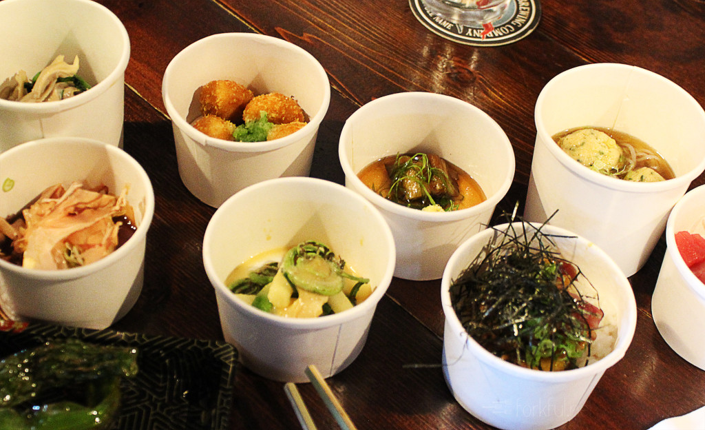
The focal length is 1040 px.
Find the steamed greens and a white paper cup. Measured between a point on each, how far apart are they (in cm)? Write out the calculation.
Steamed greens: at (301, 283), depth ≈ 54.0 cm
White paper cup: at (290, 228), depth ≈ 58.9 cm
Gap in the image plane ≈ 2.9 cm
Depth gap = 58.9 - 54.0 = 4.9 cm
Distance = √(gap in the image plane² + depth gap²) = √(2.9² + 4.9²) = 5.7 cm
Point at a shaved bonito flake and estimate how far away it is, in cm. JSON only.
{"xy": [70, 227], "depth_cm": 55.2}
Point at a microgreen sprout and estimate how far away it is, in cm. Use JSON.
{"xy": [418, 182], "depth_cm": 61.4}
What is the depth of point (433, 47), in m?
0.748
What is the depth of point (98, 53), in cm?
63.8
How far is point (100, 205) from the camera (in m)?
0.572
